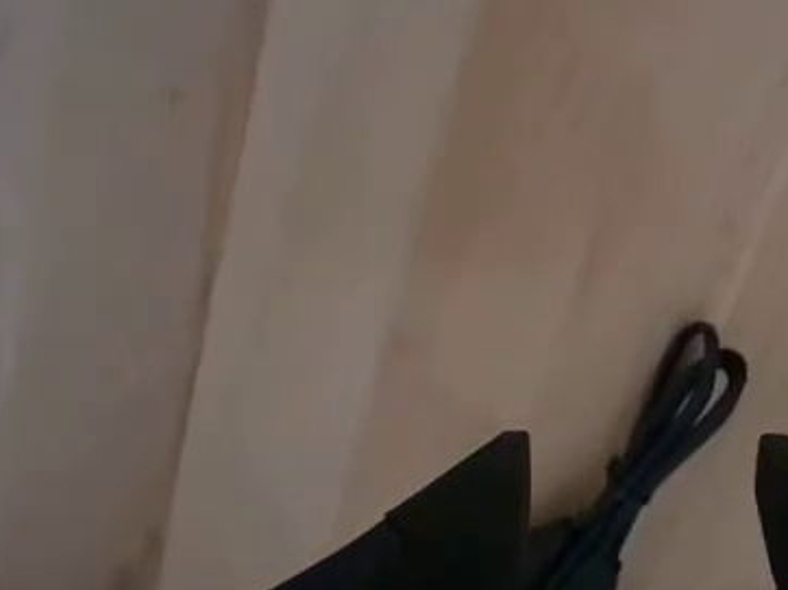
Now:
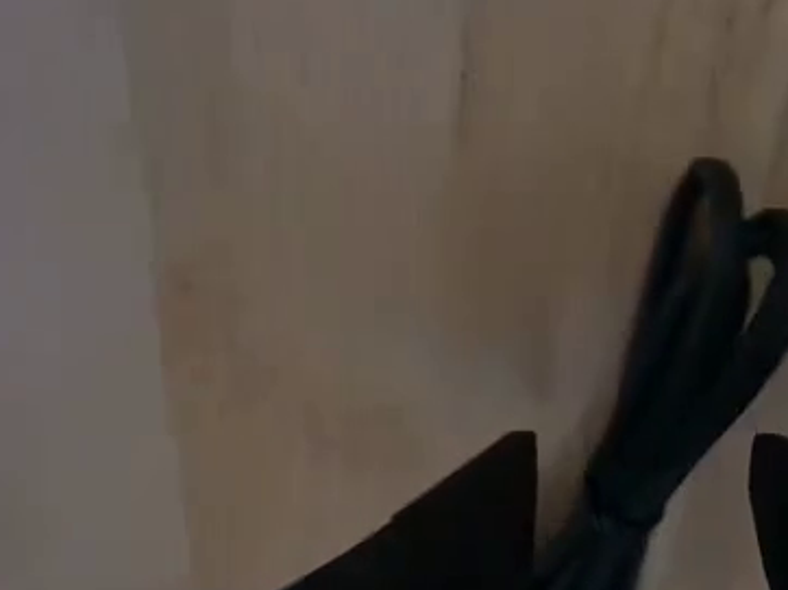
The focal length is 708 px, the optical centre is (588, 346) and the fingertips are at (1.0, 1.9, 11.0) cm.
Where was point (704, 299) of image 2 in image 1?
[691, 385]
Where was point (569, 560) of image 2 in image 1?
[600, 517]
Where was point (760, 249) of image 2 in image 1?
[722, 366]
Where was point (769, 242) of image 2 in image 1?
[726, 365]
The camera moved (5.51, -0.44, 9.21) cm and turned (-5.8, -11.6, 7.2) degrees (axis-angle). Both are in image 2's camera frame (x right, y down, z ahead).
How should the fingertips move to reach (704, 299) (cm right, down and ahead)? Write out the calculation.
Match in image 1: (691, 385)
Lens distortion: small
With the camera's turn undone = (691, 385) rotated by (5.8, 11.6, -7.2) degrees = (844, 290)
Disparity in x = 844 - 704 = 140 px
Pixels from centre = 844 - 588 = 256 px
Depth = (focal length · move right - pixels from centre · move ahead) / disparity = (708 · 5.51 - 256 · 9.21) / 140 = (3901.08 - 2357.76) / 140 = 1543.32 / 140 = 11.0 cm
Right of the camera = (x - centre x) · depth / focal length = (704 - 588) · 11.0 / 708 = 1.8 cm
Down from the camera = (y - centre y) · depth / focal length = (299 - 346) · 11.0 / 708 = -0.7 cm
From the fingertips = (right, down, depth) - fingertips = (1.8, -0.7, 11.0) - (1.0, 1.9, 11.0) = (0.8, -2.6, 0.0) cm
Between the fingers? no
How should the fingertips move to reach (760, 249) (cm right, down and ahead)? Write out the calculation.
Match in image 1: (722, 366)
Lens distortion: small
With the camera's turn undone = (722, 366) rotated by (5.8, 11.6, -7.2) degrees = (876, 266)
Disparity in x = 876 - 760 = 116 px
Pixels from centre = 876 - 588 = 288 px
Depth = (focal length · move right - pixels from centre · move ahead) / disparity = (708 · 5.51 - 288 · 9.21) / 116 = (3901.08 - 2652.48) / 116 = 1248.6 / 116 = 10.8 cm
Right of the camera = (x - centre x) · depth / focal length = (760 - 588) · 10.8 / 708 = 2.6 cm
Down from the camera = (y - centre y) · depth / focal length = (249 - 346) · 10.8 / 708 = -1.5 cm
From the fingertips = (right, down, depth) - fingertips = (2.6, -1.5, 10.8) - (1.0, 1.9, 11.0) = (1.6, -3.4, -0.2) cm
Between the fingers? no
